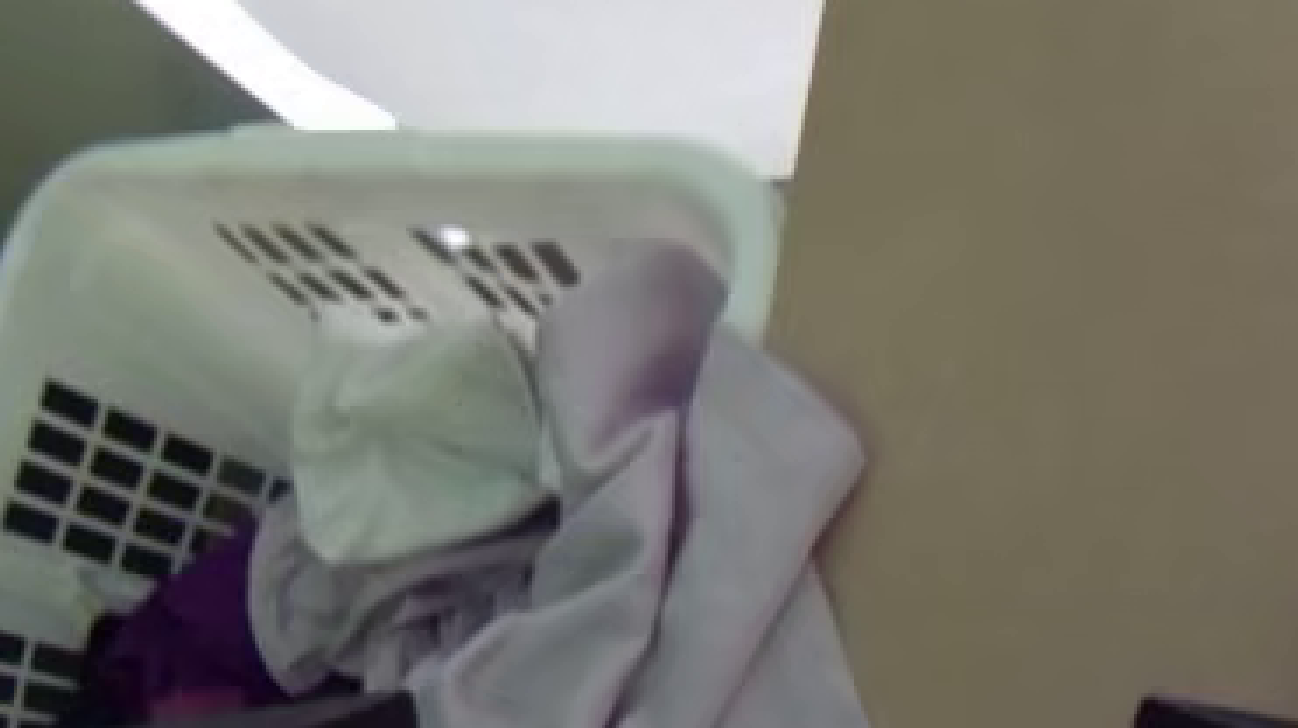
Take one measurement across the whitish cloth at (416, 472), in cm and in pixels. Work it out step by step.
Physical span ≈ 9.0 cm
Edges: (404, 337), (423, 550)
Apparent span = √((423 − 404)² + (550 − 337)²) = 214 px
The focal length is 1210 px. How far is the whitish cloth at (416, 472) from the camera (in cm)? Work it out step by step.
Distance from the camera = focal length × physical span ÷ apparent span = 1210 × 9.0 ÷ 214 = 50.9 cm
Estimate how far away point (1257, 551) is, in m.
0.28
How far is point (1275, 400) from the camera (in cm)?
28.4
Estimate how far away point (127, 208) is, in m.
0.51
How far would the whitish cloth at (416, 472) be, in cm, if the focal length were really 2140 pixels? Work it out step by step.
Distance from the camera = focal length × physical span ÷ apparent span = 2140 × 9.0 ÷ 214 = 90.0 cm
